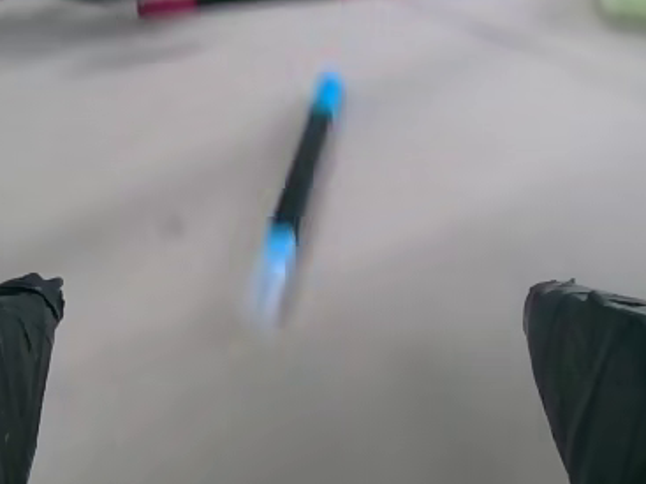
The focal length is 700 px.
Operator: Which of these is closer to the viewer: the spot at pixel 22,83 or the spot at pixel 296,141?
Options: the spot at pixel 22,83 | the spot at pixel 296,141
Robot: the spot at pixel 296,141
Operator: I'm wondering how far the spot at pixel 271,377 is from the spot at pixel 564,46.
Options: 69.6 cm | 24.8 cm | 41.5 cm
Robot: 24.8 cm
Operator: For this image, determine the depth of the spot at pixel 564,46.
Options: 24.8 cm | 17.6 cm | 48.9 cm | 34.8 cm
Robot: 34.8 cm
